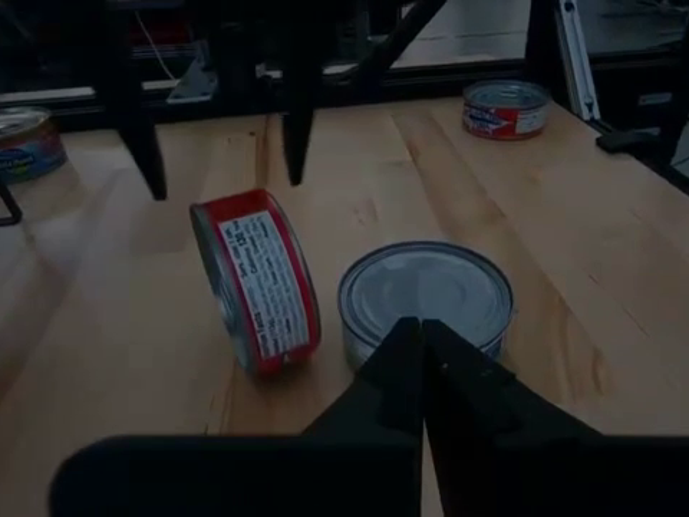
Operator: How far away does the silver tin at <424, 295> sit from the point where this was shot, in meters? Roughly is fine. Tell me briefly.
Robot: In this image, the depth of the silver tin at <424, 295> is roughly 0.23 m.
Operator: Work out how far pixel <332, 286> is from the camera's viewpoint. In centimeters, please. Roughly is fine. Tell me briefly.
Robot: The estimated depth of pixel <332, 286> from the camera is 29 cm.
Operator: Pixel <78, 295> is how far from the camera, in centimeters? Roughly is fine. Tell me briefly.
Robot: In camera coordinates, pixel <78, 295> has a depth of 31 cm.
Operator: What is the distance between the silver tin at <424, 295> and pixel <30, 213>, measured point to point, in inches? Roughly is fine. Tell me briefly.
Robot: As the crow flies, the silver tin at <424, 295> to pixel <30, 213> is 14 in.
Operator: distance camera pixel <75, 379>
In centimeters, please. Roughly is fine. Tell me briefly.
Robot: Pixel <75, 379> appears at a camera distance of 25 cm.
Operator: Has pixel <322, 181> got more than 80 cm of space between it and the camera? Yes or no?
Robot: No
